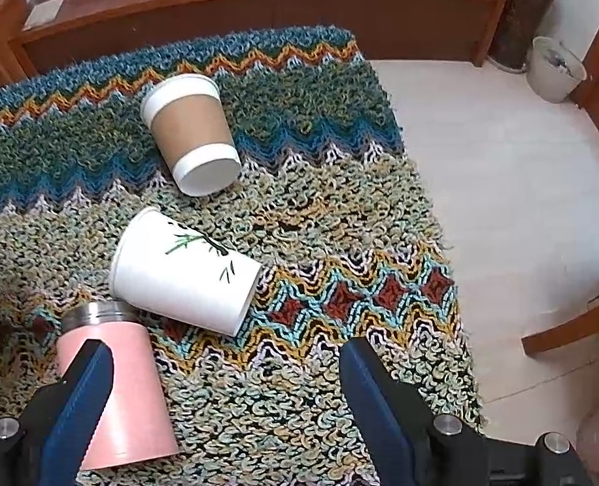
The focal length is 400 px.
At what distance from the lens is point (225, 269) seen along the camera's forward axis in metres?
0.242

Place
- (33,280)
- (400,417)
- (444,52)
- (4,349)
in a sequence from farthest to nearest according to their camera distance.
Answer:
(444,52) > (33,280) > (4,349) > (400,417)

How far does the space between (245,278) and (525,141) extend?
4.640ft

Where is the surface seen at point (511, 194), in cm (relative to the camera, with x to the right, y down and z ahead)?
(69.2, -14.9, 117.6)

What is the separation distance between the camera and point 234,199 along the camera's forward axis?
331 mm

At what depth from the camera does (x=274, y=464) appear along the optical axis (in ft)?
0.794

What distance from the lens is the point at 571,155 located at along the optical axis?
4.197 feet

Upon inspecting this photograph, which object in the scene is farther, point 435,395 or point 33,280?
point 33,280

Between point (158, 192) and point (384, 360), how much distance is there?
0.752 ft

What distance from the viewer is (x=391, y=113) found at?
0.382 meters

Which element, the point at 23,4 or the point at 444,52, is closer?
the point at 23,4

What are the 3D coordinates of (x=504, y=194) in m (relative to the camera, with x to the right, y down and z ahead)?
(0.665, -0.148, 1.175)

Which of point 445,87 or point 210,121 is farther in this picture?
point 445,87

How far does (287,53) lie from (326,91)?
0.254 ft

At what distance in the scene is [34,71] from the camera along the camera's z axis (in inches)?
42.53

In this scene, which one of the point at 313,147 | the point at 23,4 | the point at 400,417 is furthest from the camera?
the point at 23,4

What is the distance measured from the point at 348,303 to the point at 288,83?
234 millimetres

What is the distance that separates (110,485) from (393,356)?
0.223 m

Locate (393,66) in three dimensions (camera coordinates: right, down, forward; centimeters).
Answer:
(37.6, -65.8, 140.1)

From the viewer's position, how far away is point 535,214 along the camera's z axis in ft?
3.771

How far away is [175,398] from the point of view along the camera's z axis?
257mm

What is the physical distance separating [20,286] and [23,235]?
5.2cm

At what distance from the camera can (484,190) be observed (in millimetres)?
1177
